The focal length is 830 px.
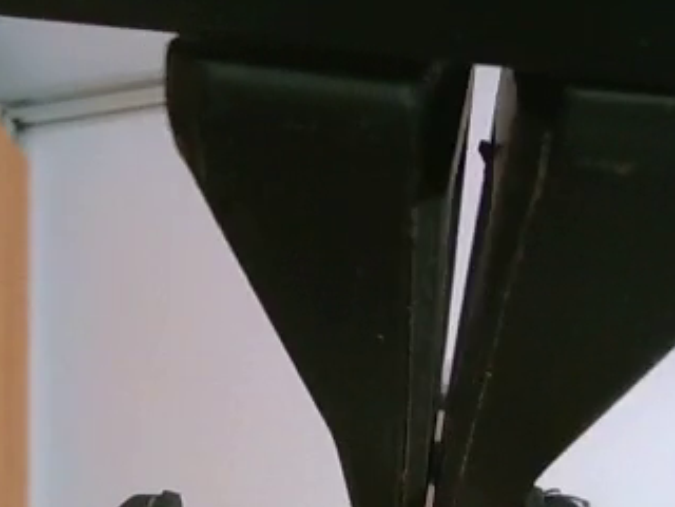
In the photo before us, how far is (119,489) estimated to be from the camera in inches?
24.52

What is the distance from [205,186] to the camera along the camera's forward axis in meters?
0.067

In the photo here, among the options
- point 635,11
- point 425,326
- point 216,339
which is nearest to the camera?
point 635,11

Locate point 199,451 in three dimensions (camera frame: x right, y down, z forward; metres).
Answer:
(-0.105, 0.149, 0.631)

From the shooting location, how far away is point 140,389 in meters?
0.654

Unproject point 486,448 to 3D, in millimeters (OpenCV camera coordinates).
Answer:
(15, 20, 85)

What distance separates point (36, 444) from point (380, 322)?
629mm

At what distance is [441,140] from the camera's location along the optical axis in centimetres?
6.4

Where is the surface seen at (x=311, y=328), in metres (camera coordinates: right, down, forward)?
(-0.002, 0.007, 0.076)

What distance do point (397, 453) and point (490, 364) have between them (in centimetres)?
1.9

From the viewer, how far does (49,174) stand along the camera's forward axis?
2.433 feet

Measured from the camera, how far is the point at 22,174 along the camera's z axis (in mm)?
688

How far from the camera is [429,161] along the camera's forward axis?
63 millimetres

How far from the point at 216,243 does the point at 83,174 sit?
0.144 meters

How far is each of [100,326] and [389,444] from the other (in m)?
0.625

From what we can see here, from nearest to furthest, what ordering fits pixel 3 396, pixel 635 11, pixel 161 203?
pixel 635 11
pixel 3 396
pixel 161 203

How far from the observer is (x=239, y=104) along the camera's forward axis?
6.0 cm

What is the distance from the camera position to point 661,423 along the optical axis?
0.600m

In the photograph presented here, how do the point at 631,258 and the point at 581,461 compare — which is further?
the point at 581,461

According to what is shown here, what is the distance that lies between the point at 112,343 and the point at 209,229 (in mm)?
124

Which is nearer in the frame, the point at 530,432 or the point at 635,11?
the point at 635,11

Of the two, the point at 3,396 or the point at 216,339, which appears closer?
the point at 3,396
